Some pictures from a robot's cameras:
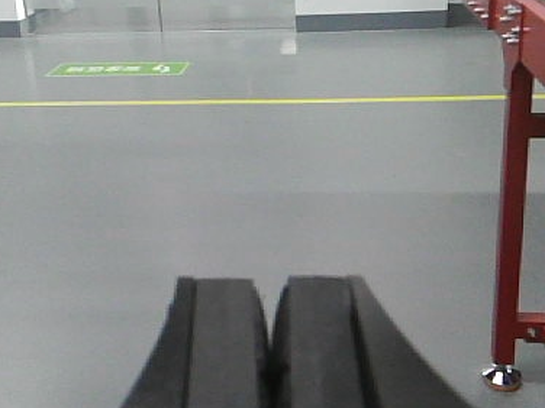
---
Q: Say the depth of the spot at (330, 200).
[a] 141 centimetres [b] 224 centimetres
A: b
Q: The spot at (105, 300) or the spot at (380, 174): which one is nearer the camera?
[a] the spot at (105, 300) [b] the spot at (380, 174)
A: a
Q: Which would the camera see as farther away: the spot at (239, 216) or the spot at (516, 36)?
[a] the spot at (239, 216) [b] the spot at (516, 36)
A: a
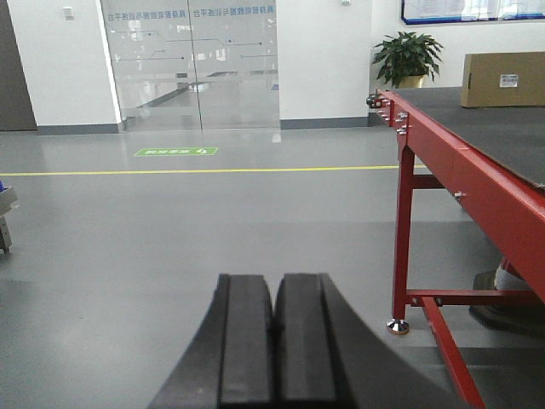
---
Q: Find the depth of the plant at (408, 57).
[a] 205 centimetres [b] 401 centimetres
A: b
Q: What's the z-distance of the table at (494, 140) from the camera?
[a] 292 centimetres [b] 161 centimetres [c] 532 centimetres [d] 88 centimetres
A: d
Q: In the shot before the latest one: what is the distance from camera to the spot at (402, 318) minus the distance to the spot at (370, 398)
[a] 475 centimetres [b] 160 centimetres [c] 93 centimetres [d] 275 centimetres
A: b
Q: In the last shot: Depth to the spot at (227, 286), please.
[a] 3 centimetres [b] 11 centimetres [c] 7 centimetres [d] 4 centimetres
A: b
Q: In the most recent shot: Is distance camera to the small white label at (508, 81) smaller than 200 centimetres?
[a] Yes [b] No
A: a
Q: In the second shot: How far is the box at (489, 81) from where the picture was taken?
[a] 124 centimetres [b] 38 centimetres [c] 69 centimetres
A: a
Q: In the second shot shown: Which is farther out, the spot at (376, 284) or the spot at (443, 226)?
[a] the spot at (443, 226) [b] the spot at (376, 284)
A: a
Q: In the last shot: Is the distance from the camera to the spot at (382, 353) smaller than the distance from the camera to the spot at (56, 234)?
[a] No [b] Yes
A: b
